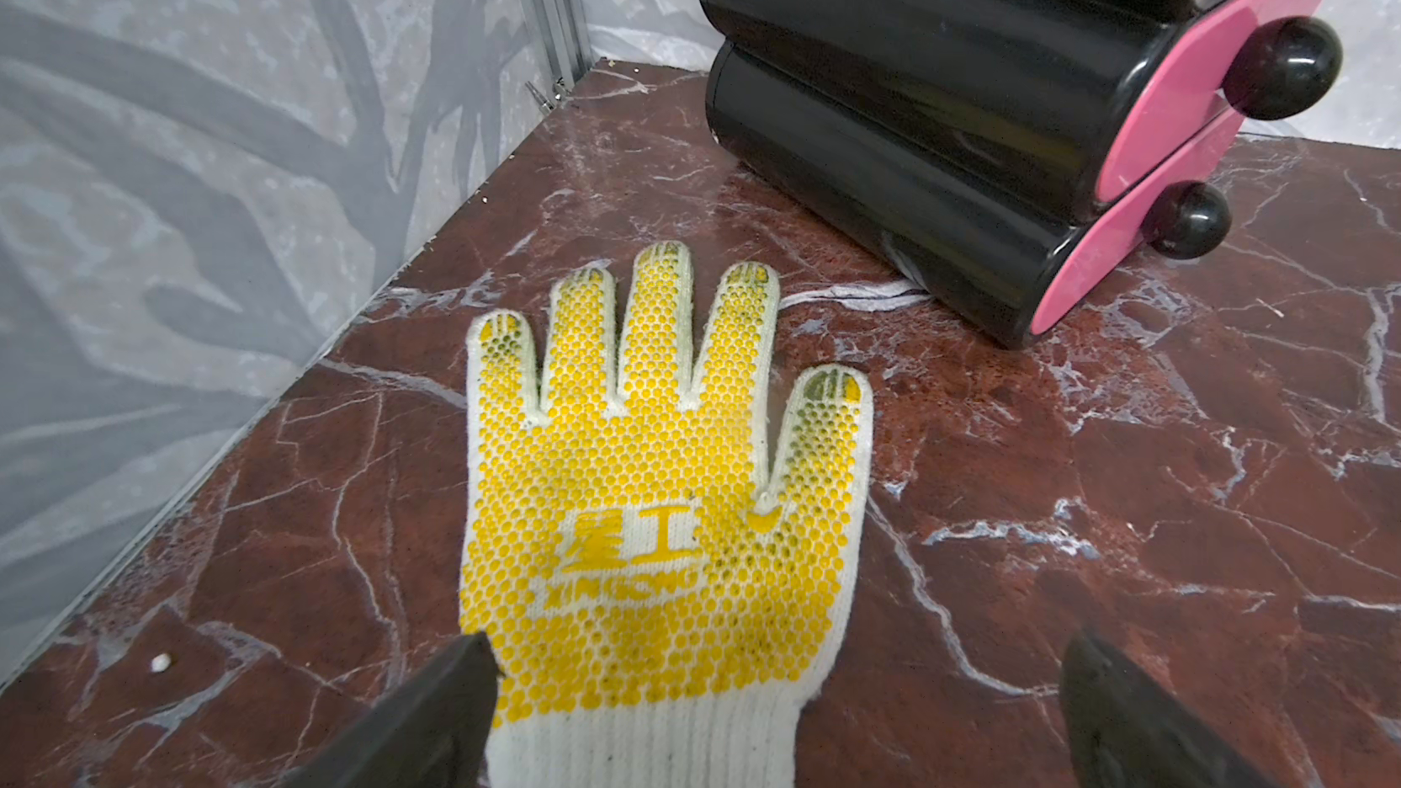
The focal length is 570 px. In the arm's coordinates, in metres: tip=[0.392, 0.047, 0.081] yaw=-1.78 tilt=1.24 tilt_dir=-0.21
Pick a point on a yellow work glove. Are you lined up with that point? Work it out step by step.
Yellow work glove: pixel (656, 587)
Going straight down, the gripper lands at: (772, 750)
Gap right in the picture: about -0.034 m
Gap up in the picture: about 0.038 m
Picture right, in the arm's axes = (cos(yaw), sin(yaw)) = (cos(-1.78), sin(-1.78)) = (-0.208, -0.978)
Picture up, in the arm's axes = (-sin(yaw), cos(yaw)) = (0.978, -0.208)
Move = gap right * picture right + gap up * picture up = -0.034 * (-0.208, -0.978) + 0.038 * (0.978, -0.208) = (0.044, 0.025) m
New position = tip + move = (0.392, 0.047) + (0.044, 0.025) = (0.436, 0.072) m
Length of the move = sqrt(0.044^2 + 0.025^2) = 0.051 m
Lined up (within 0.02 m)? 0.051 >= 0.02, so no
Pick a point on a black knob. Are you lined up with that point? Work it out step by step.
Black knob: pixel (1291, 57)
Going straight down, the gripper lands at: (772, 750)
Gap right in the picture: about 0.168 m
Gap up in the picture: about 0.158 m
Picture right, in the arm's axes = (cos(yaw), sin(yaw)) = (cos(-1.78), sin(-1.78)) = (-0.208, -0.978)
Picture up, in the arm's axes = (-sin(yaw), cos(yaw)) = (0.978, -0.208)
Move = gap right * picture right + gap up * picture up = 0.168 * (-0.208, -0.978) + 0.158 * (0.978, -0.208) = (0.120, -0.197) m
New position = tip + move = (0.392, 0.047) + (0.120, -0.197) = (0.512, -0.150) m
Length of the move = sqrt(0.120^2 + (-0.197)^2) = 0.231 m
Lined up (within 0.02 m)? 0.231 >= 0.02, so no
